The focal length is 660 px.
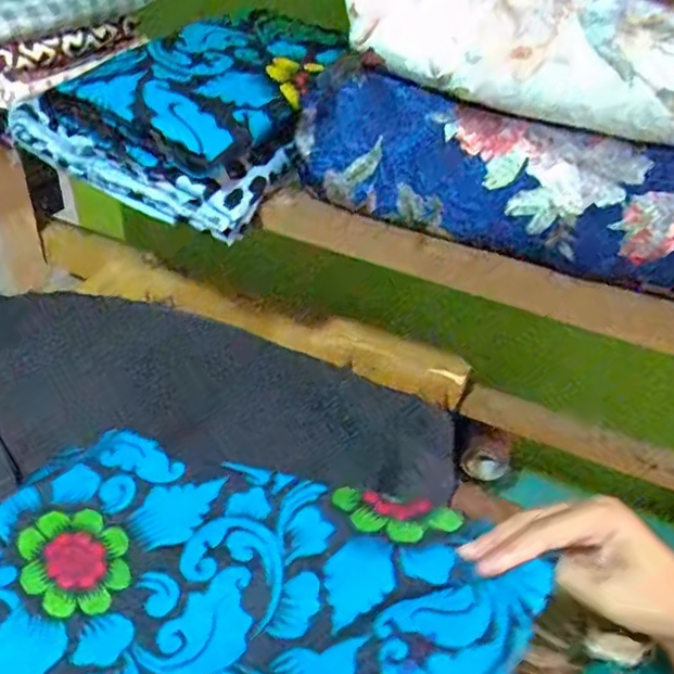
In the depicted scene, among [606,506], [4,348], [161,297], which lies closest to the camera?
[606,506]

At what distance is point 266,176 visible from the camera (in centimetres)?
49.8

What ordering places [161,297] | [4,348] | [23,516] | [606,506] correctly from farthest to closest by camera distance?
[161,297] > [4,348] > [23,516] > [606,506]

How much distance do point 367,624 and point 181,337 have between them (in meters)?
0.406

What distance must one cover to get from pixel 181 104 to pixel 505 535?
1.167ft

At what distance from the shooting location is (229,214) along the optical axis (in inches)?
18.43

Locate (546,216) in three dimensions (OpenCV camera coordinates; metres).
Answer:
(0.133, -0.077, 0.437)

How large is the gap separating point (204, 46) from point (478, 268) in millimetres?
296

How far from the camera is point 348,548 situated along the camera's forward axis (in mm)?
405

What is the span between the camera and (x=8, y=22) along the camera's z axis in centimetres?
49.6

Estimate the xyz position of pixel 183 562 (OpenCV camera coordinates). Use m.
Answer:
(-0.101, 0.149, 0.422)

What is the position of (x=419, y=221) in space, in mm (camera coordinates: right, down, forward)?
(57, -81, 477)

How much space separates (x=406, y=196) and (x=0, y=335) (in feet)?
1.475

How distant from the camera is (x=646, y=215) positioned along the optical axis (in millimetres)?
420

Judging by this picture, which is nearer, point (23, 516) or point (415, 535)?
point (415, 535)

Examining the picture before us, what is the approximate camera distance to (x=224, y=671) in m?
0.356

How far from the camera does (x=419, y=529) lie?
39.7 cm

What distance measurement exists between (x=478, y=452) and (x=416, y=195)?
450mm

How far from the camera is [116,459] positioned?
48.6 cm

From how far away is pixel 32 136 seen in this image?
1.606ft

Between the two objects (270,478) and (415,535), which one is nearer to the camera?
(415,535)

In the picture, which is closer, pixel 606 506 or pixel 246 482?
pixel 606 506

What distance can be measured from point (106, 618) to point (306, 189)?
330 mm
